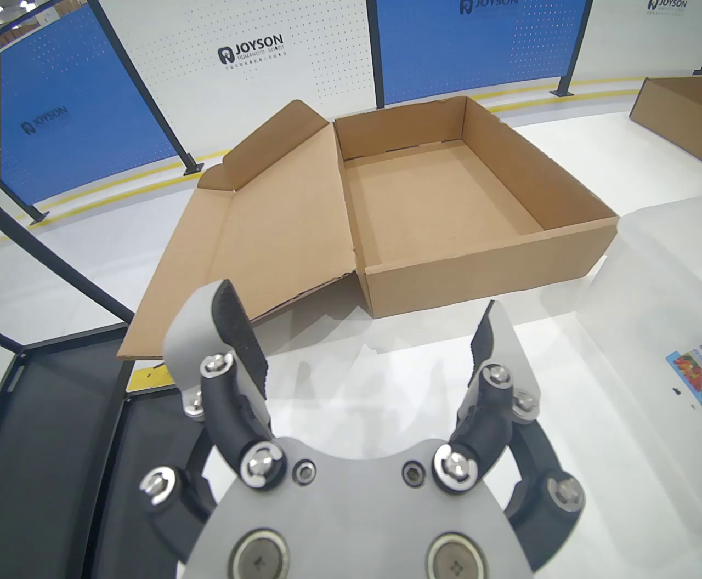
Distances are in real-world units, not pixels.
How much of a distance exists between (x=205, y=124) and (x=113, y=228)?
0.944 meters

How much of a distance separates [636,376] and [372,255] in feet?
0.796

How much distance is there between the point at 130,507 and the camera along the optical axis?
0.383 metres

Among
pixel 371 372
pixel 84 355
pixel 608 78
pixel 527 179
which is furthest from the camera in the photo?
pixel 608 78

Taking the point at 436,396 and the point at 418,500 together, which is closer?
the point at 418,500

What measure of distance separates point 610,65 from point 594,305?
3619 mm

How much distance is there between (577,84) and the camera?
6.974 ft

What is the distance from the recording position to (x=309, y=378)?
22.5 centimetres

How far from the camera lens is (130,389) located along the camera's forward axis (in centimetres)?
48.9

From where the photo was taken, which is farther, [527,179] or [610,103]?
[610,103]

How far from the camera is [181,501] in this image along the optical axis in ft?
0.201

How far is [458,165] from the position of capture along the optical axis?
376 mm

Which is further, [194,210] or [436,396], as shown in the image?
[194,210]

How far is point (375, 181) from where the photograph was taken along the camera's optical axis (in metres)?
0.386

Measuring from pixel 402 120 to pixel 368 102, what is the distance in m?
1.762

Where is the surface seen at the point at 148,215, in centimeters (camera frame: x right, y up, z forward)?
(-140.4, 51.4, 172.3)

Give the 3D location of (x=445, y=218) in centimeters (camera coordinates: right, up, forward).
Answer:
(10.9, 8.6, 31.2)

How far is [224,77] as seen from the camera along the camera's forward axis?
151.6 centimetres

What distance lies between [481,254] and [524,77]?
271.0 centimetres

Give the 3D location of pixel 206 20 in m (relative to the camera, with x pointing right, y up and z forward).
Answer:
(-0.799, 1.451, 1.283)

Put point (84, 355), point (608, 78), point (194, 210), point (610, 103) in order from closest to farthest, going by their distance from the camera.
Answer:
point (194, 210) < point (84, 355) < point (610, 103) < point (608, 78)

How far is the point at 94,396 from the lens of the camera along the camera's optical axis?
483 mm

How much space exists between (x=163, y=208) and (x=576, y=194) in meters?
2.187
